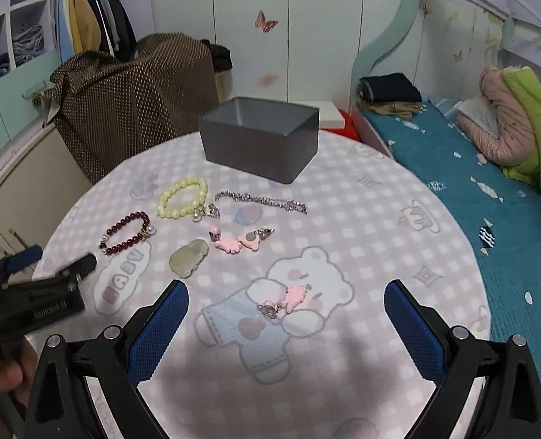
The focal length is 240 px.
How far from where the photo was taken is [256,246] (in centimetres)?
23.0

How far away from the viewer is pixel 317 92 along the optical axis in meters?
1.269

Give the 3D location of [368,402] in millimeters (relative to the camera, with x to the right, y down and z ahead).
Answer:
(67, 132, 126)

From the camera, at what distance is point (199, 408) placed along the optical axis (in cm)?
13.3

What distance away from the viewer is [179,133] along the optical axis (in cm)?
68.2

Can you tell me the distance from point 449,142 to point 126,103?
1.323 metres

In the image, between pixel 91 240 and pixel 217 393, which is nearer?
pixel 217 393

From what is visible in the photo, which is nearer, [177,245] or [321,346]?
[321,346]

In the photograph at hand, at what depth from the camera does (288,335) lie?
0.172m

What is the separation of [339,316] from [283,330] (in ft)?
0.152

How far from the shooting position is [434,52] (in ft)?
3.129

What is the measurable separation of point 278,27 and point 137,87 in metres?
0.892

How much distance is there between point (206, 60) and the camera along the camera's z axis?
807 mm

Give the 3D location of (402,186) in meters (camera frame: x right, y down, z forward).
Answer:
(0.169, -0.042, 0.278)

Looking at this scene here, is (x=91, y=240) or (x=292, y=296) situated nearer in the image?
(x=292, y=296)

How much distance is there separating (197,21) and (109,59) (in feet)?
1.712

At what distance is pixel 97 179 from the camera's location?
805 mm

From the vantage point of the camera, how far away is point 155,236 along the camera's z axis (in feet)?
0.826

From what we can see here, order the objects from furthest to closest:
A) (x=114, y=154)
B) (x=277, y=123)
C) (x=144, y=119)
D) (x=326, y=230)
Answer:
(x=114, y=154)
(x=144, y=119)
(x=277, y=123)
(x=326, y=230)

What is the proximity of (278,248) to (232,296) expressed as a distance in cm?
6.4

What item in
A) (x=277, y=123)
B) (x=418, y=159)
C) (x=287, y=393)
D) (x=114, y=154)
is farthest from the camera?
(x=418, y=159)

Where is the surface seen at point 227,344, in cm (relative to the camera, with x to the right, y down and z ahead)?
(-3.4, 9.8, 17.0)

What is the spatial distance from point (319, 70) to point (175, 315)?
142.5 centimetres
